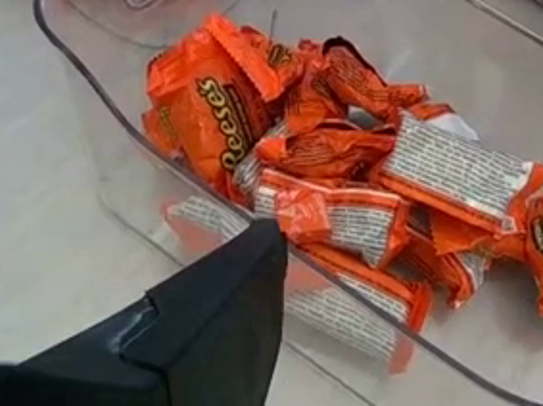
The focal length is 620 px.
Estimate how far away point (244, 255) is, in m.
0.090
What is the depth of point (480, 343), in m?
0.282
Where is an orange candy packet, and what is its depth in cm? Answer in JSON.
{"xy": [369, 213], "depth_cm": 26.3}
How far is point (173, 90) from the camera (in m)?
0.265
